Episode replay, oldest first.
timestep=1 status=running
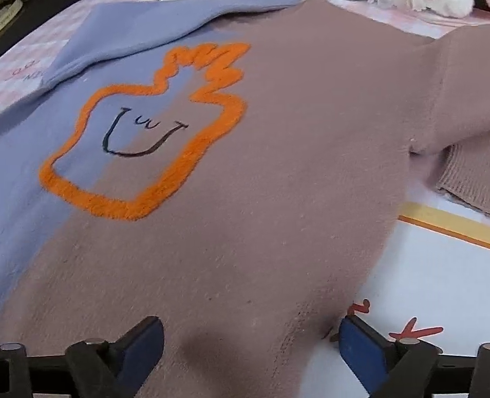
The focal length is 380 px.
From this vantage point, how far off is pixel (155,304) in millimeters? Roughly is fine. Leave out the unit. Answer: 169
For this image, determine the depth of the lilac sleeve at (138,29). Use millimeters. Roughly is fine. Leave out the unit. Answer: 386
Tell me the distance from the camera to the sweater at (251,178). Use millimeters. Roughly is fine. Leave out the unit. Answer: 214
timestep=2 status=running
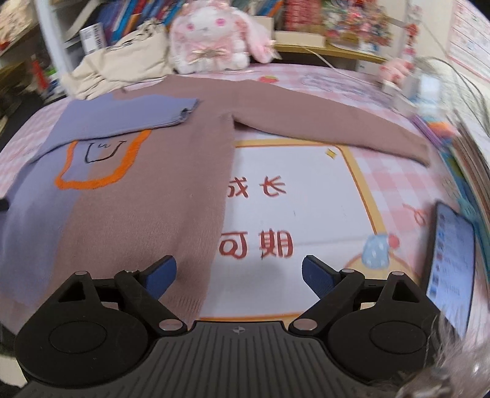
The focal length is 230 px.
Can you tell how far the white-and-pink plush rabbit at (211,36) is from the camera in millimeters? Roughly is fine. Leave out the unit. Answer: 361
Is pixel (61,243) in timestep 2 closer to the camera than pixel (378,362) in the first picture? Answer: nope
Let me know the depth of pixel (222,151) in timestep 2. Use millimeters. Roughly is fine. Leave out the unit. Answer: 251
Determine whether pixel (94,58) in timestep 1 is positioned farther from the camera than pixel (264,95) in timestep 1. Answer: yep
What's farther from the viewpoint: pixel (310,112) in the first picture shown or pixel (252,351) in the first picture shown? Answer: pixel (310,112) in the first picture shown
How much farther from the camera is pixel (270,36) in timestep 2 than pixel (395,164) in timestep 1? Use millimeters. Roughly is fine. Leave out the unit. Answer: 218
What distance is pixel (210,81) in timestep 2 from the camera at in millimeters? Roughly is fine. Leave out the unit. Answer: 370
